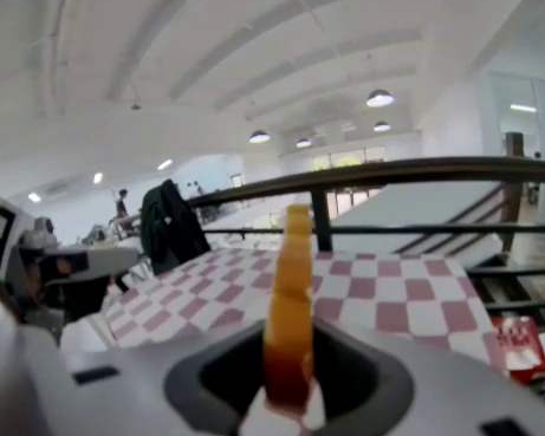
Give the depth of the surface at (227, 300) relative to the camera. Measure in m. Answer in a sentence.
In this image, the depth of the surface at (227, 300) is roughly 0.438 m.
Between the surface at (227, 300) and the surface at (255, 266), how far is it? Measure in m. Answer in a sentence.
The 3D distance between the surface at (255, 266) and the surface at (227, 300) comes to 0.182 m.
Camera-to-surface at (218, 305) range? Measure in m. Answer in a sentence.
In this image, the depth of the surface at (218, 305) is roughly 0.425 m.
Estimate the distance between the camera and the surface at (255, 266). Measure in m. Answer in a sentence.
The distance between the lens and the surface at (255, 266) is 0.601 m.
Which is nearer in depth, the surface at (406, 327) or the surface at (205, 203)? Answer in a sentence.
From the camera's viewpoint, the closer of the surface at (406, 327) and the surface at (205, 203) is the surface at (406, 327).
